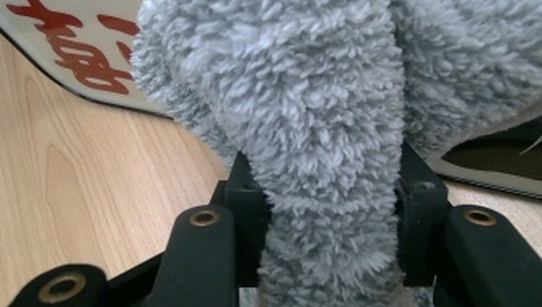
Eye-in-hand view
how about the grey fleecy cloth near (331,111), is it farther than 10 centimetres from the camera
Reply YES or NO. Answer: NO
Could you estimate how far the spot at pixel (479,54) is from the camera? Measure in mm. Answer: 68 millimetres
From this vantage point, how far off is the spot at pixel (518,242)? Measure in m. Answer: 0.062 metres
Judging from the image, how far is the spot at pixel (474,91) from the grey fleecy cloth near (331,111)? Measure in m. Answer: 0.032 metres
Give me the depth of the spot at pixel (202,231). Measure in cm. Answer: 7.0 centimetres
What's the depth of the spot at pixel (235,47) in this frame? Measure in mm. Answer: 72 millimetres
